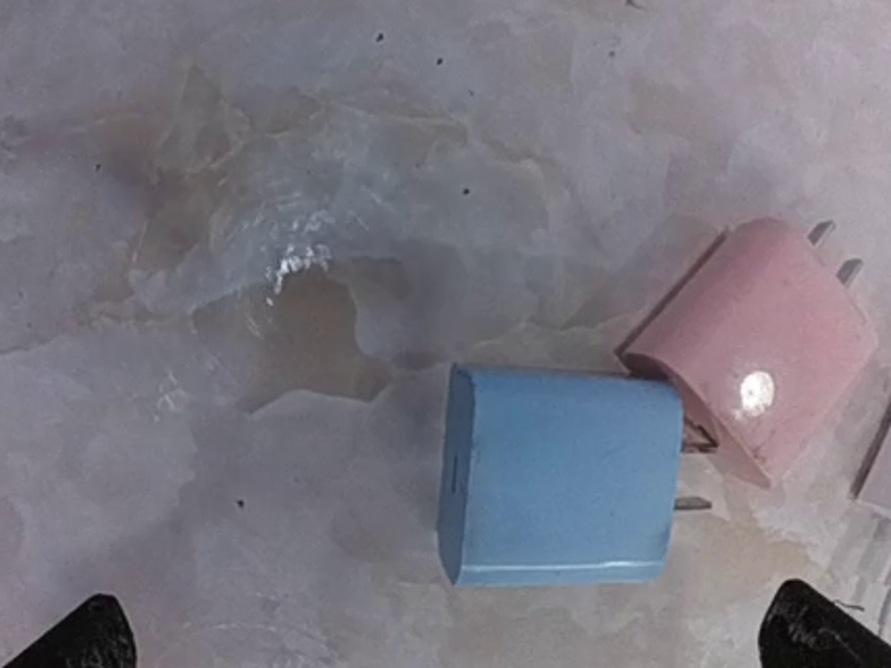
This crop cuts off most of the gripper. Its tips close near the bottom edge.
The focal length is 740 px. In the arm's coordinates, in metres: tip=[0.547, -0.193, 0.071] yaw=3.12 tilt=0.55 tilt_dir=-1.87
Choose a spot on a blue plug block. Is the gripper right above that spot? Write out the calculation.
Blue plug block: pixel (563, 460)
Spot straight below the gripper: (399, 530)
Error right in the image ≈ 0.028 m
Error up in the image ≈ 0.019 m
Image right, in the arm's axes = (cos(yaw), sin(yaw)) = (cos(3.12), sin(3.12)) = (-1.000, 0.022)
Image up, in the arm's axes = (-sin(yaw), cos(yaw)) = (-0.022, -1.000)
Move = error right * image right + error up * image up = 0.028 * (-1.000, 0.022) + 0.019 * (-0.022, -1.000) = (-0.028, -0.018) m
Target = tip + move = (0.547, -0.193) + (-0.028, -0.018) = (0.519, -0.211) m
Distance to move = sqrt((-0.028)^2 + (-0.018)^2) = 0.033 m
Lined up (within 0.02 m)? 0.033 >= 0.02, so no
